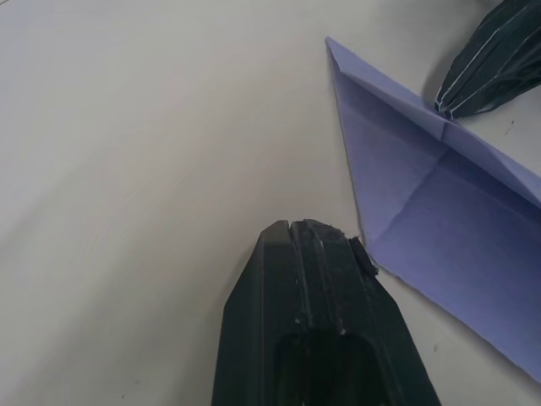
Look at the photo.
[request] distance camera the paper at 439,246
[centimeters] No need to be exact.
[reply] About 10 centimeters from the camera.
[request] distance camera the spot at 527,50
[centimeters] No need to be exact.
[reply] About 11 centimeters from the camera.
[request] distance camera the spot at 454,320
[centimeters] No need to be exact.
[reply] About 9 centimeters from the camera.
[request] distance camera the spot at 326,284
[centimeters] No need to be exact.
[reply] About 6 centimeters from the camera.
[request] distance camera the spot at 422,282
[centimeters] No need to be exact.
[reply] About 9 centimeters from the camera.
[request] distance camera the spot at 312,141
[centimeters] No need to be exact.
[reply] About 12 centimeters from the camera.
